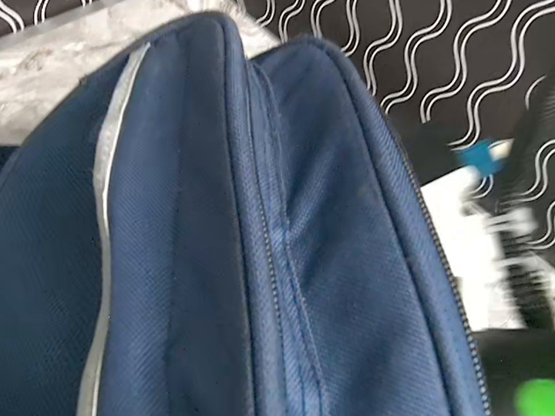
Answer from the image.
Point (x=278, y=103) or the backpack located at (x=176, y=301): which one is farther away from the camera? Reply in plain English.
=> In this photo, of point (x=278, y=103) and the backpack located at (x=176, y=301), the more distant one is point (x=278, y=103).
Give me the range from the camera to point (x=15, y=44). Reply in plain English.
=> In this image, the depth of point (x=15, y=44) is roughly 512 mm.
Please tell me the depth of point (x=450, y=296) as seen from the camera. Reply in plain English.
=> The distance from the camera to point (x=450, y=296) is 111 mm.
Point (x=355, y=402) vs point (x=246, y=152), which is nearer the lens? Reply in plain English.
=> Looking at point (x=355, y=402) and point (x=246, y=152), the camera sits closer to point (x=355, y=402).
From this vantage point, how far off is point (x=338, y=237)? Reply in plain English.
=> The range from the camera to point (x=338, y=237) is 123 mm.
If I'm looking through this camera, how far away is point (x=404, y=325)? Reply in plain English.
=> The camera sees point (x=404, y=325) at a depth of 105 mm.
